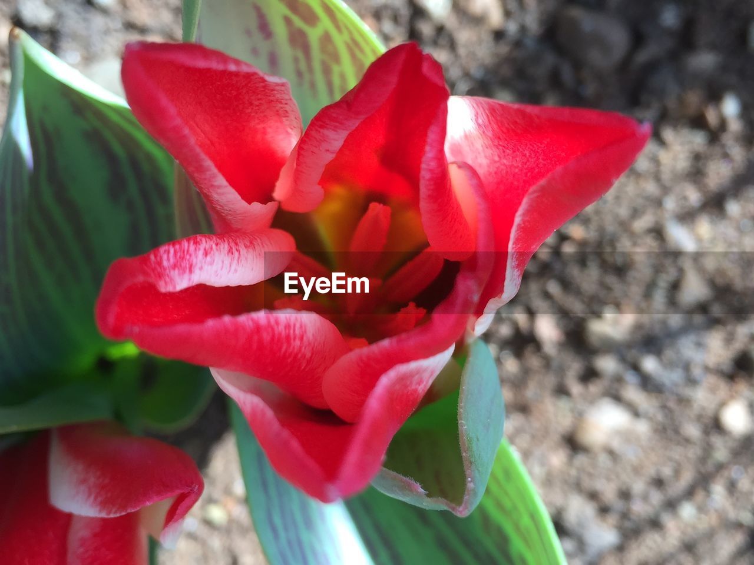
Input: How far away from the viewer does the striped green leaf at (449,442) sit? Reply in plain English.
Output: The striped green leaf at (449,442) appears at a camera distance of 7.5 inches.
